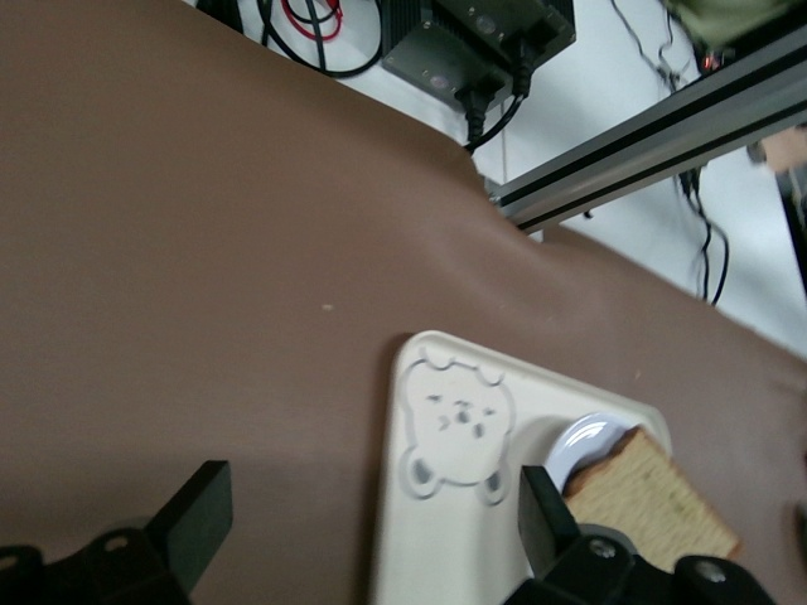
How far must you still advance to be level with the plate near (586, 441)? [metres] -> ~0.23 metres.
How far must you still advance to be level with the bread near (634, 492)? [metres] -> ~0.22 metres.
Identify whether the plate near (586, 441) is left or right of the gripper in the image. -> Right.
Q: lateral offset of the bread near (634, 492) from the end effector's fingertips. [metres] -> Right: 0.19 metres.
In this wrist-cam shot, should you move up or down to point straight at the bread near (634, 492)? -> Down.
